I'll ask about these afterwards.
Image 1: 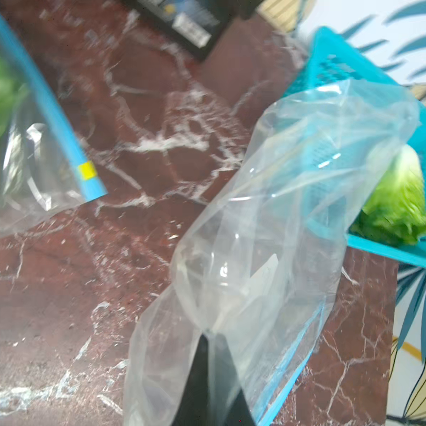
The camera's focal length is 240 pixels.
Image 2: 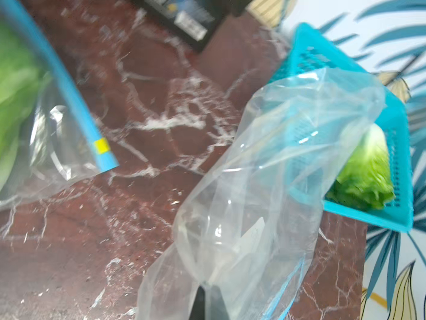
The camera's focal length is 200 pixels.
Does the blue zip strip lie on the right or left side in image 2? left
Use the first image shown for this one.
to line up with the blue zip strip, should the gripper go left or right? left
